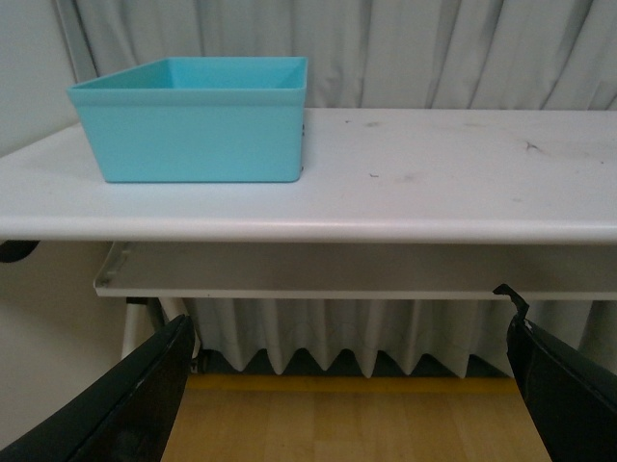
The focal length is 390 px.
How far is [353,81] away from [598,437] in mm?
688

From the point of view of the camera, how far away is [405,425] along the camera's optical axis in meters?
0.873

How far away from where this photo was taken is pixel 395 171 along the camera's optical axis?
0.486 meters

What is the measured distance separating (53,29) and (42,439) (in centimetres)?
73.3

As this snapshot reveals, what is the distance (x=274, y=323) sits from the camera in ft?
2.919

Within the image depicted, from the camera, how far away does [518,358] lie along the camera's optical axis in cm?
9.4

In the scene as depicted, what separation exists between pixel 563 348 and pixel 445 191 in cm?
38.2

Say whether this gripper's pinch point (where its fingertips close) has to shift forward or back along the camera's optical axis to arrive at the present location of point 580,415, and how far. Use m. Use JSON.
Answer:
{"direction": "back", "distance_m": 0.027}

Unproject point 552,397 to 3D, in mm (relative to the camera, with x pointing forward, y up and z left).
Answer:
(82, -35, -53)

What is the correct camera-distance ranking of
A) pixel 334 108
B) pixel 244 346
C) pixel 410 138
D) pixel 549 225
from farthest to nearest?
pixel 244 346
pixel 334 108
pixel 410 138
pixel 549 225

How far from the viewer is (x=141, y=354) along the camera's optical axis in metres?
0.081

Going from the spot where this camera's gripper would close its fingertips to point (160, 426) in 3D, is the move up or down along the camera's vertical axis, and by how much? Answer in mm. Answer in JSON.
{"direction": "down", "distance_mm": 20}

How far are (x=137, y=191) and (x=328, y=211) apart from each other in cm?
22.2

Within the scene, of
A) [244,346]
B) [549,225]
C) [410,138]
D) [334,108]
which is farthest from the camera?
[244,346]

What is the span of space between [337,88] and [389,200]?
355mm

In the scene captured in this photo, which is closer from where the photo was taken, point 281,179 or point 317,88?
point 281,179

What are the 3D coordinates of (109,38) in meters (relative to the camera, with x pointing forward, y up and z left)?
(0.645, 0.335, 0.336)

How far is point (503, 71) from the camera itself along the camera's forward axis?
26.38 inches

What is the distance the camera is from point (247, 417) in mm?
883

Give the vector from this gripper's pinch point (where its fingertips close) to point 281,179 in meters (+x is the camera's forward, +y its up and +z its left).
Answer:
(0.353, 0.089, 0.041)

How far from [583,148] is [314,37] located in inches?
17.74

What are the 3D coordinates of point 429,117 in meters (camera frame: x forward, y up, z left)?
(0.678, 0.210, -0.215)

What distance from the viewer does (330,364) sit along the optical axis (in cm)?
94.9

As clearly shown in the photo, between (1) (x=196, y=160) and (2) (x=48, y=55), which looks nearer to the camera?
(1) (x=196, y=160)

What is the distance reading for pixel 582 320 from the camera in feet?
2.667

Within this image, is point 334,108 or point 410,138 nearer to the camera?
point 410,138

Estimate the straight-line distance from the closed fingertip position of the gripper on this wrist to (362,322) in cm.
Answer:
83.8
